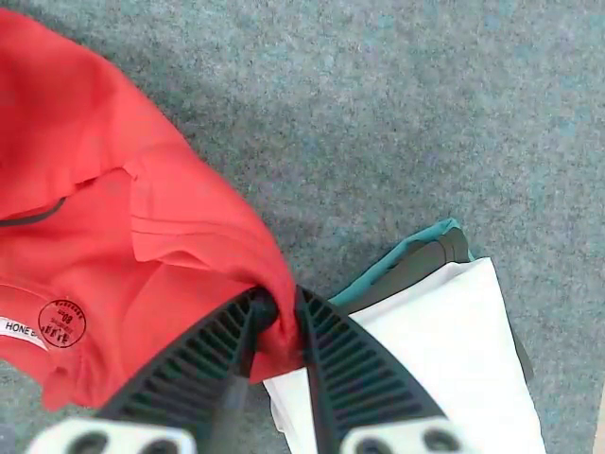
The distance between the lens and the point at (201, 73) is 27.8 cm.
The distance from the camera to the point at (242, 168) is 28.8 cm.
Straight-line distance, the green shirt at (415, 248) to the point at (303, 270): 8.1 cm.
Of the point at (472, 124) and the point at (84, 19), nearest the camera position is the point at (84, 19).
